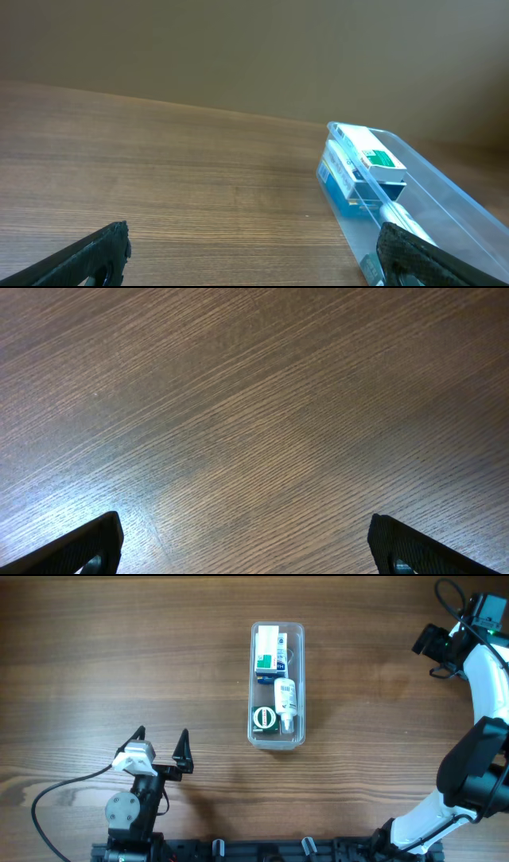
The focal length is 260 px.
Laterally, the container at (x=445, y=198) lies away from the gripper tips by 9.8 in to the right.
